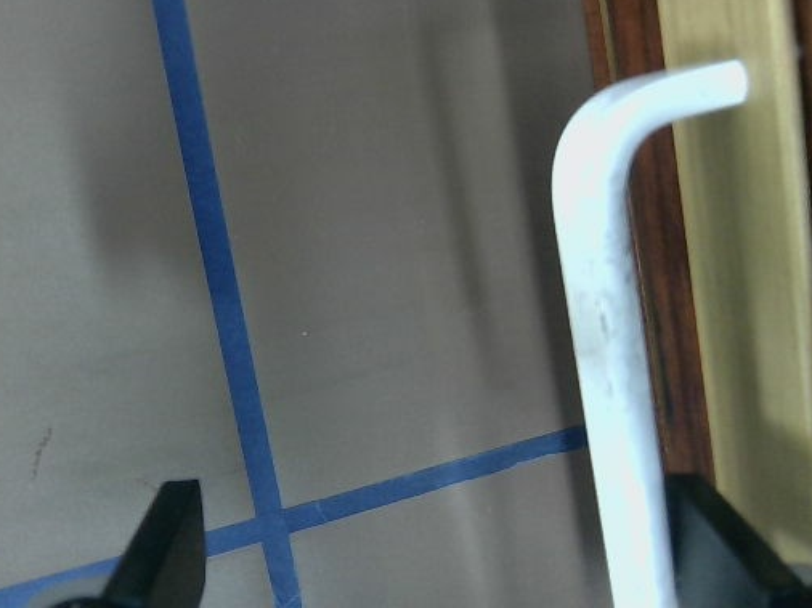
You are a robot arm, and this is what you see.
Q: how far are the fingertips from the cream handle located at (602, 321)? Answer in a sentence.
It's 5.4 centimetres.
